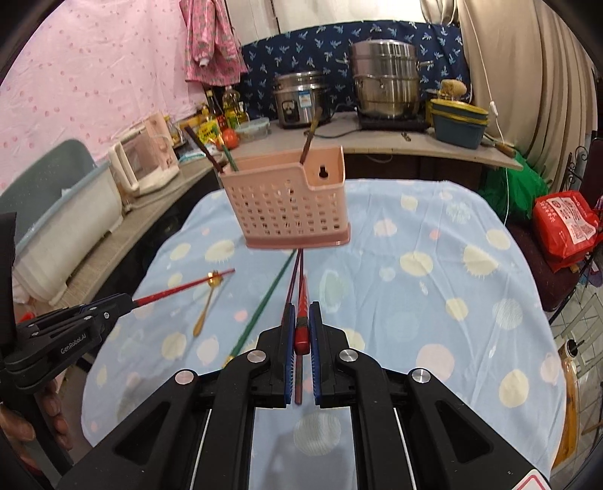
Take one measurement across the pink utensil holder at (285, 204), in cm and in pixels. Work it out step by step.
True span: about 15.9 cm
Edge pixels: (280, 152), (289, 248)
Span in the image = sqrt((289 - 280)^2 + (248 - 152)^2) = 96 px
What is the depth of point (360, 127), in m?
0.83
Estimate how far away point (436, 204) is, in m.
0.39
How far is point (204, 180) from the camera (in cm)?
77.9
